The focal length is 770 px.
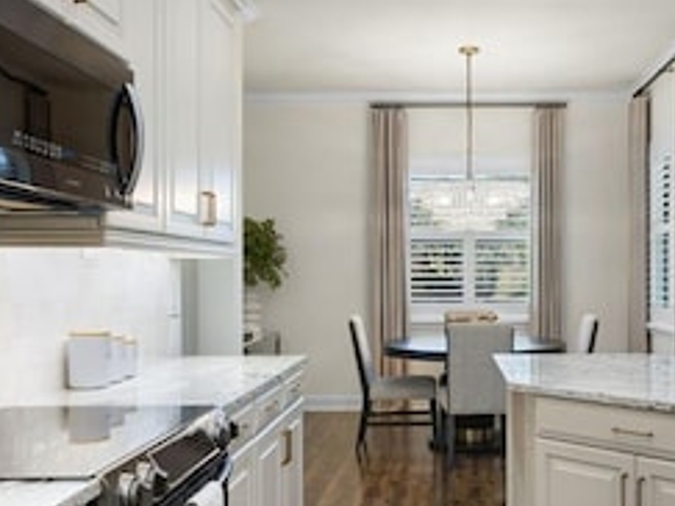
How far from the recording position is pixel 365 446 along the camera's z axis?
19.0 feet

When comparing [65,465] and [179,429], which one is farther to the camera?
[179,429]

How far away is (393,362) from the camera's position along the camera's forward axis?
6.99m

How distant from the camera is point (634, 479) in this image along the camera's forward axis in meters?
2.36

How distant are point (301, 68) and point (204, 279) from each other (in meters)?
2.78

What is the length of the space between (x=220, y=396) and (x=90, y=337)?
0.56m

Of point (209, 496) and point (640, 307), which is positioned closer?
point (209, 496)

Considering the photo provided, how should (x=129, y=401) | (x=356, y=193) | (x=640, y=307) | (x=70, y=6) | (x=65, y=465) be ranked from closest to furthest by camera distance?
1. (x=65, y=465)
2. (x=70, y=6)
3. (x=129, y=401)
4. (x=640, y=307)
5. (x=356, y=193)

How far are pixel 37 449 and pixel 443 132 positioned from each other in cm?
589

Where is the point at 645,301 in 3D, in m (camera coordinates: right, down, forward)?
(2.62, 0.41, 6.16)

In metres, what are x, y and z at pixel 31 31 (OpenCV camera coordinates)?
(-0.61, -0.45, 1.72)

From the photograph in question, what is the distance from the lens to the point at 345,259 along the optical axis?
24.2ft

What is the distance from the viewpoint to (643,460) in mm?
2344

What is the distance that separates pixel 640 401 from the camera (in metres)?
2.34

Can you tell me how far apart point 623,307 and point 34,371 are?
5.70 metres

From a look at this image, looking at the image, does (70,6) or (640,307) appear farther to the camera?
(640,307)

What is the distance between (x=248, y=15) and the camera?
4129mm

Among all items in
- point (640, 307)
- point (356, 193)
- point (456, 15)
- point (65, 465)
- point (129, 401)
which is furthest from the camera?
point (356, 193)

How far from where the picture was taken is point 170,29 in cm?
300

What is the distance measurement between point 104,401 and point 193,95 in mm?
1310

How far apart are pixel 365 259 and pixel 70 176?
551 centimetres

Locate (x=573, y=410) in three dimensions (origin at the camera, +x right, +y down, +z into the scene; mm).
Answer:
(837, 550, 2582)

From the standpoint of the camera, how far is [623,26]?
5.02m
